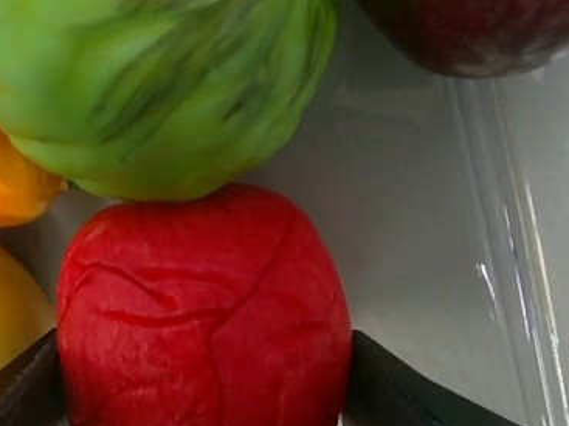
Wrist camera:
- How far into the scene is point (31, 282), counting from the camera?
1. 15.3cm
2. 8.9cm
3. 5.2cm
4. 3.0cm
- 1
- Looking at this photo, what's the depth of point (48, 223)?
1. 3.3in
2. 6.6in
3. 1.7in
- 2
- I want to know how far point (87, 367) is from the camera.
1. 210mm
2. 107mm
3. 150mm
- 2
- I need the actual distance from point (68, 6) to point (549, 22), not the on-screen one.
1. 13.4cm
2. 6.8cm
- 2
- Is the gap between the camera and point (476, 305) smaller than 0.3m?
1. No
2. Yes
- 2
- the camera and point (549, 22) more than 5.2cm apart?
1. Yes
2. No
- 1
